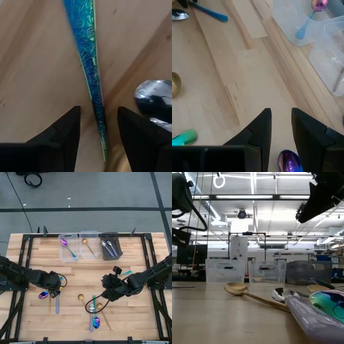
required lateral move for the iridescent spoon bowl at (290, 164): right
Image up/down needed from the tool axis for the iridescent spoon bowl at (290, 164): down
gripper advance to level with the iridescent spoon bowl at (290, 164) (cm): 6.6
